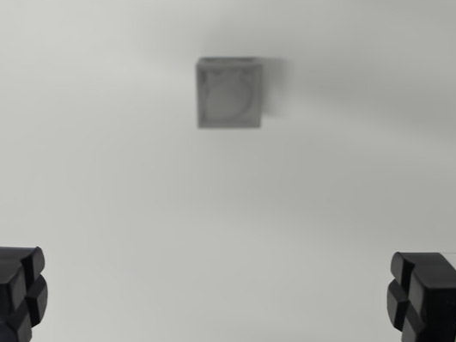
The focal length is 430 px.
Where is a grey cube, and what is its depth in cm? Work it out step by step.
Position in the image: (228, 81)
Endpoints: (197, 92), (261, 92)
Apparent span = 261 - 197 = 64 px
True span ≈ 5.2 cm
Distance = focal length × true span / apparent span = 430 × 5.2 / 64 = 34.9 cm
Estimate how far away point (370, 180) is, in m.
0.429
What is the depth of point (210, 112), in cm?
35.9
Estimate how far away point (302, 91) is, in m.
0.405
